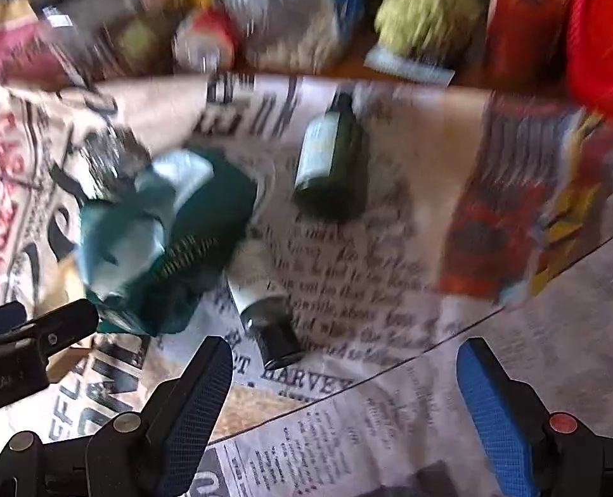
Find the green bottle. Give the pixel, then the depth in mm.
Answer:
(330,164), 198 mm

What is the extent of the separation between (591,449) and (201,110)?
1.054ft

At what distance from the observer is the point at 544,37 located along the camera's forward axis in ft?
0.683

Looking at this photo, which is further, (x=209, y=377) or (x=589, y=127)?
(x=589, y=127)

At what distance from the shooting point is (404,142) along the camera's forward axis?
24.5 centimetres

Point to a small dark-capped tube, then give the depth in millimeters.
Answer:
[264, 310], 190 millimeters

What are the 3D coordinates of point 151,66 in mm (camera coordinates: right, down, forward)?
(-142, -161, 304)

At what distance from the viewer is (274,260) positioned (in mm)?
228

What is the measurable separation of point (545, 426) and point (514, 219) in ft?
0.543

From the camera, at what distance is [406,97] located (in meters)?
0.260

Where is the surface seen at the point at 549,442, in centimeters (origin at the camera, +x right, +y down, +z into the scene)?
(5.2, 4.3, 6.5)

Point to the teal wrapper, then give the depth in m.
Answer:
[162,234], 0.185 m

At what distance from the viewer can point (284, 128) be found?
27.1 cm

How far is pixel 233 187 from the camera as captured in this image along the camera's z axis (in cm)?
20.4

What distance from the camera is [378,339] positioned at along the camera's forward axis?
7.72 inches

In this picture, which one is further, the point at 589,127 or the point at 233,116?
the point at 233,116

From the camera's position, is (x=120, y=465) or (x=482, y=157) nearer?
(x=120, y=465)

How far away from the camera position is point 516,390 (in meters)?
0.084

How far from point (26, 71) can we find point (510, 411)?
1.705 ft

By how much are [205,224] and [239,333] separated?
0.212 feet
